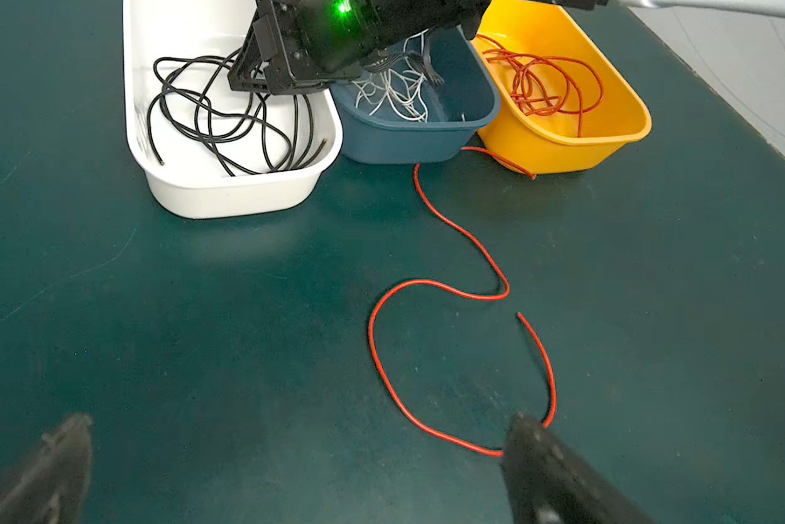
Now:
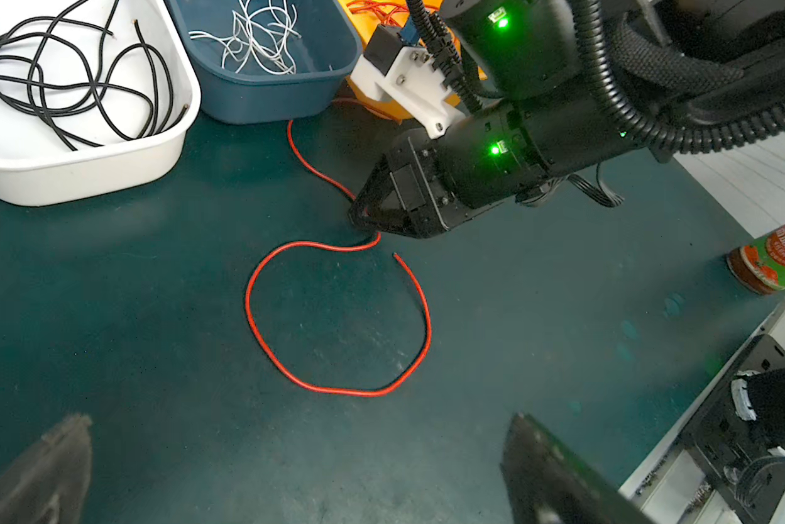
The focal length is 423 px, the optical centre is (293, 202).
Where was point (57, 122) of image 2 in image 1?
[217, 147]
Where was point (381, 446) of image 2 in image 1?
[493, 512]
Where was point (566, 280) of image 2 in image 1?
[725, 378]
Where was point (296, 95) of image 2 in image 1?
[426, 142]
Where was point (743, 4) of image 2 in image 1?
moved
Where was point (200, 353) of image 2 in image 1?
[319, 375]
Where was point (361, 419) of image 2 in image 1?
[473, 478]
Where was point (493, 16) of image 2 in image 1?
moved
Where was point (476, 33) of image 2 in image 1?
moved
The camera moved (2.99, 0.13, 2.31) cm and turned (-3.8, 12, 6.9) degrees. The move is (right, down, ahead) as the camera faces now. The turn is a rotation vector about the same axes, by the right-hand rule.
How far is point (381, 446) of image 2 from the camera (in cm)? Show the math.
Same point in image 1: (493, 512)
Lens distortion: small, but non-square pixels can throw off triangulation
Depth by eye ≈ 28.3 cm
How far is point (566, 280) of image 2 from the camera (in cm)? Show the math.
Same point in image 1: (725, 378)
Lens distortion: small, but non-square pixels can throw off triangulation
Depth by eye ≈ 40.7 cm
